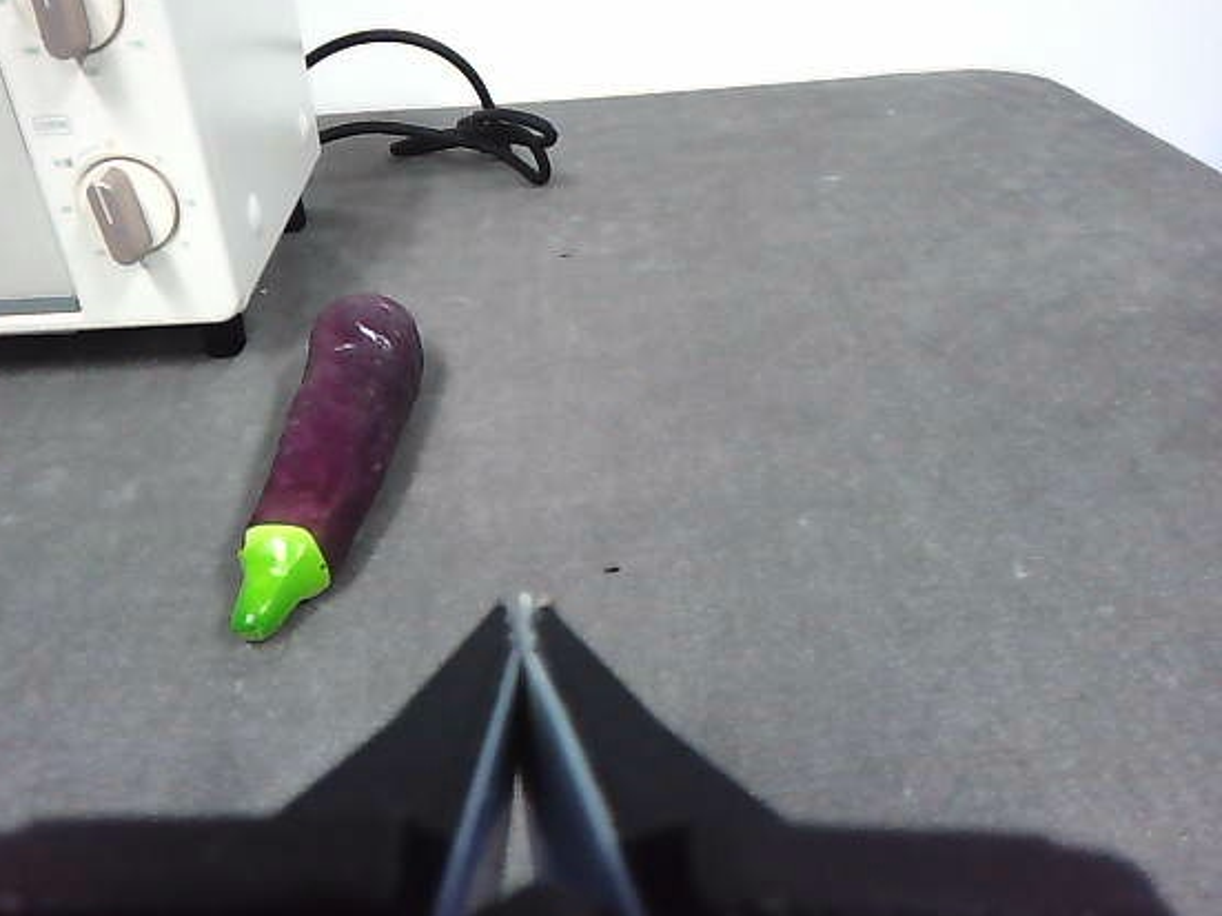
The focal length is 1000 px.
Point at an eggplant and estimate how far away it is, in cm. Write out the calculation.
Pixel: (358, 393)
Opposite edges: (275, 455), (379, 488)
Apparent size = √((379 − 275)² + (488 − 455)²) = 109 px
Real size ≈ 3.5 cm
Depth = focal length × real size ÷ apparent size = 1000 × 3.5 ÷ 109 = 32.1 cm
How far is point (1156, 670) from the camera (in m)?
0.274
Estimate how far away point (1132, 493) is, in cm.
33.6
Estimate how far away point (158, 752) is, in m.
0.264
